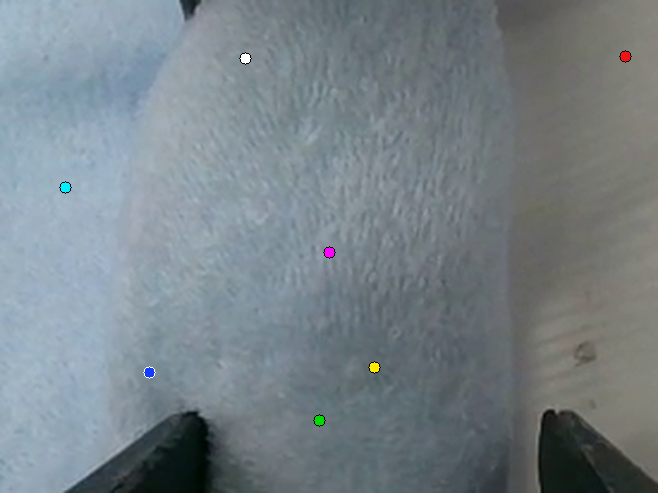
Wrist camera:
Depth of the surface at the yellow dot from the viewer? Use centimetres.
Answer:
13.4
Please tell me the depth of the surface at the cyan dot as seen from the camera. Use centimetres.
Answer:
19.1
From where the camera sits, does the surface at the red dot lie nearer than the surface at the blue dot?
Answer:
No.
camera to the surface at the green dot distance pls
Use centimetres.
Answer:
13.6
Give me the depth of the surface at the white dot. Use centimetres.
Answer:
13.2
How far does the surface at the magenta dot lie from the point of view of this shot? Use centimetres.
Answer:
13.1
